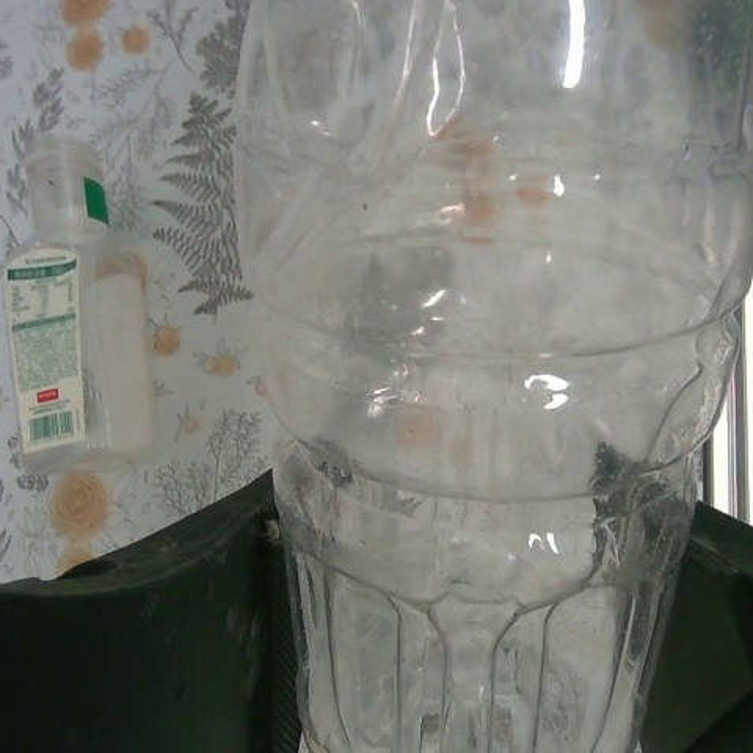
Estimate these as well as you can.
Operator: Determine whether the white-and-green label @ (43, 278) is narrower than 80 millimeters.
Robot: yes
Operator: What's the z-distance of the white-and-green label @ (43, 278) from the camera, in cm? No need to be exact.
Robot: 35 centimeters
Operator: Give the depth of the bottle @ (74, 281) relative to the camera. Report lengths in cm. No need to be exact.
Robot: 35 centimeters
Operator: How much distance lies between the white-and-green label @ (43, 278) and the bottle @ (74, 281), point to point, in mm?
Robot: 20 millimeters
